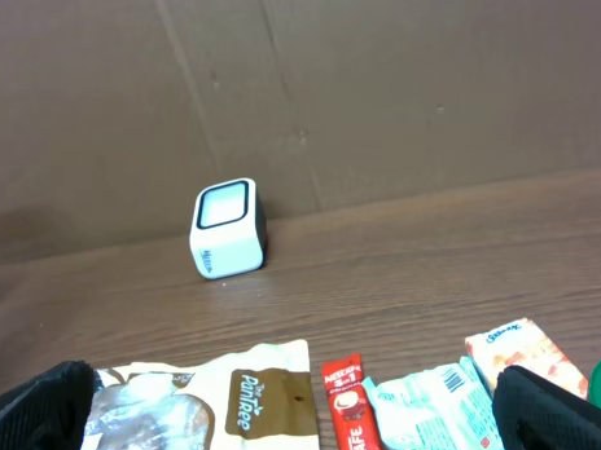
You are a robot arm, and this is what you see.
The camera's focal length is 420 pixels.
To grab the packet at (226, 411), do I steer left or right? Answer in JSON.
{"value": "left"}
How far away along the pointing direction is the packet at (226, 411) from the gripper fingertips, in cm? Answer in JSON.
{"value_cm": 15.2}
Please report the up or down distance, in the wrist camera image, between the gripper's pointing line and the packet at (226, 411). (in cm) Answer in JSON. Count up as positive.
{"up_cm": -17.7}
